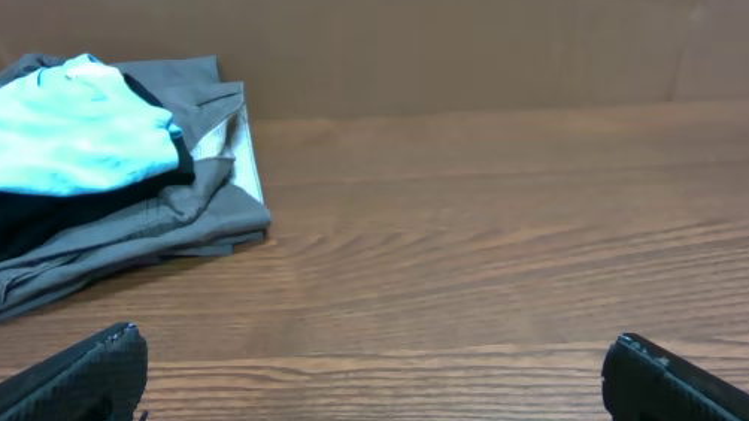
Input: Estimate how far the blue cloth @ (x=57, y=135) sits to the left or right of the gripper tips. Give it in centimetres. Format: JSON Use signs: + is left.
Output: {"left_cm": 24.2}
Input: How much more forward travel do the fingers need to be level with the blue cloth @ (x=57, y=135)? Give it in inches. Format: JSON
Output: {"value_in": 10.6}
